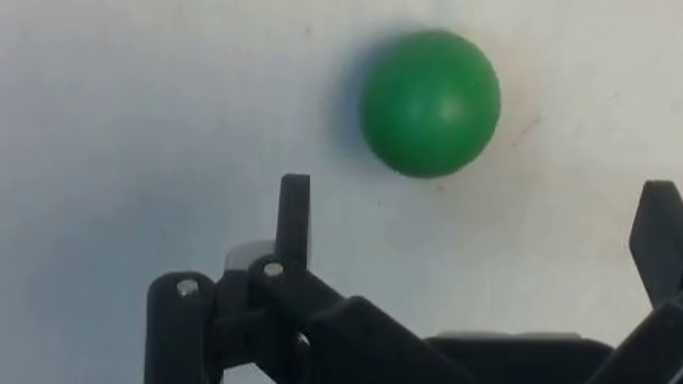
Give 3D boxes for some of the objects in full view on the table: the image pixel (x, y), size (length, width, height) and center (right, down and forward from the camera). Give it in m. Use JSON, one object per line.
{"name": "green ball", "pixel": [430, 104], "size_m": [0.039, 0.038, 0.040], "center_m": [0.026, -0.031, 0.297]}

